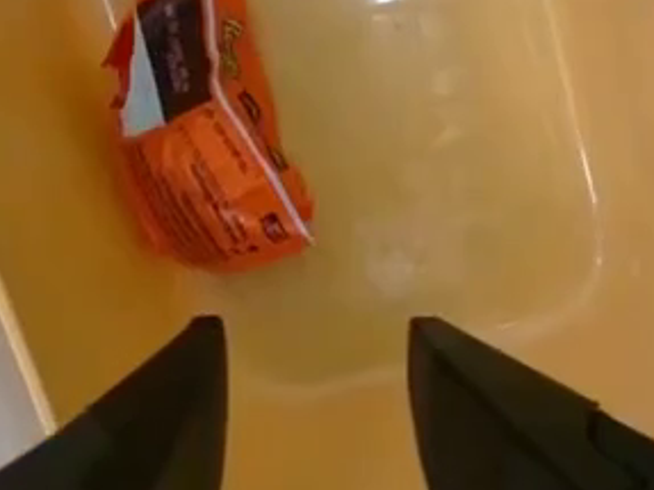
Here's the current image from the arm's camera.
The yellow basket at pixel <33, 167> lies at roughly 144 millimetres from the camera.
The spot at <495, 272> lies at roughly 207 millimetres from the camera.
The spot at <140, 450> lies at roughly 66 millimetres from the camera.
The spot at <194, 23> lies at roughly 162 millimetres from the camera.
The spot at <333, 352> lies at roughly 210 millimetres from the camera.
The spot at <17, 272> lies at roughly 129 millimetres from the camera.
